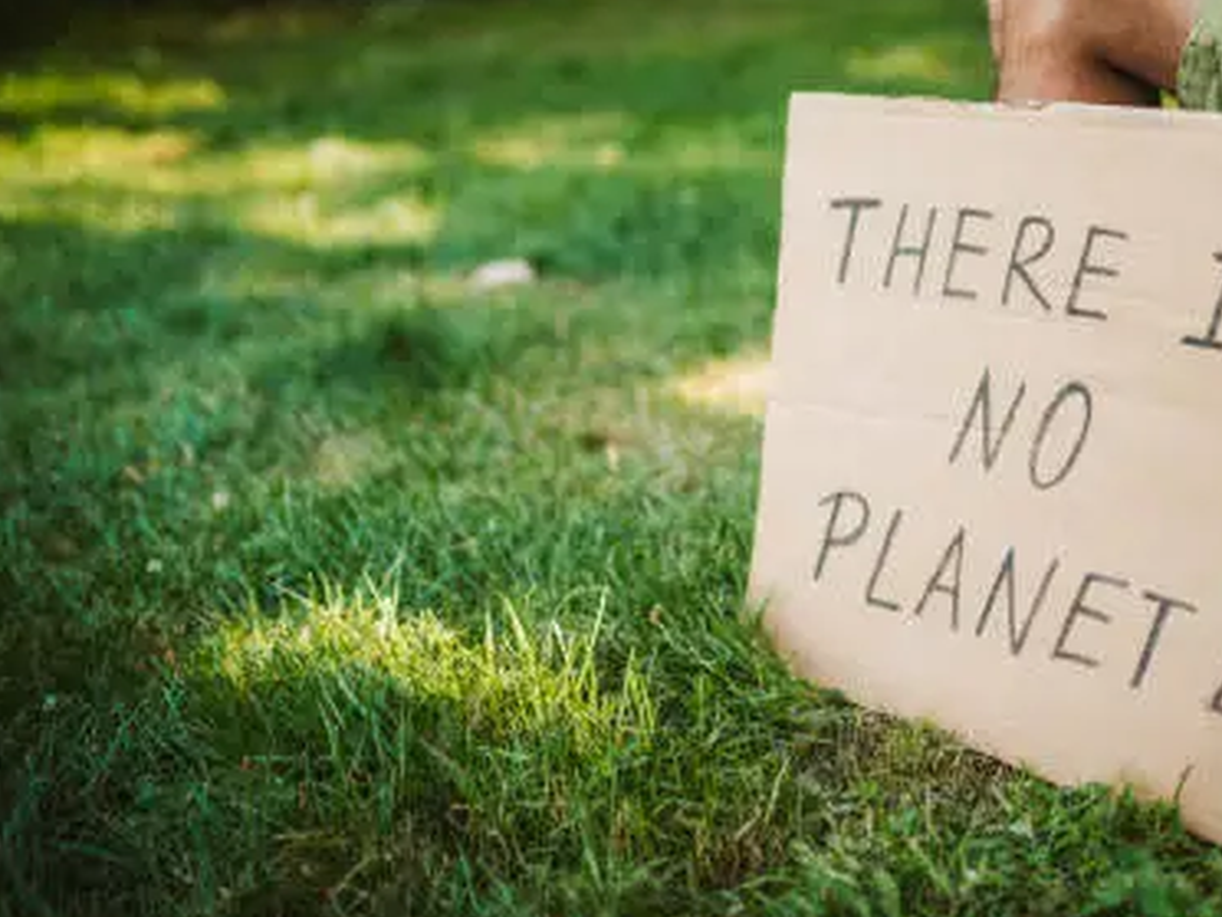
What is the depth value of the spot at pixel <1203, 645>? Answer: About 43.2 in
Please tell me the depth of the cardboard sign as seen from the camera. Answer: About 45.5 in
Depth to the spot at pixel <1111, 747>, please. Answer: About 44.8 in
The spot at pixel <1033, 675> is how far from the camera? Answer: About 46.1 in
If I'm looking through this camera, how far away is the spot at pixel <1105, 609>? Answer: About 45.0 in
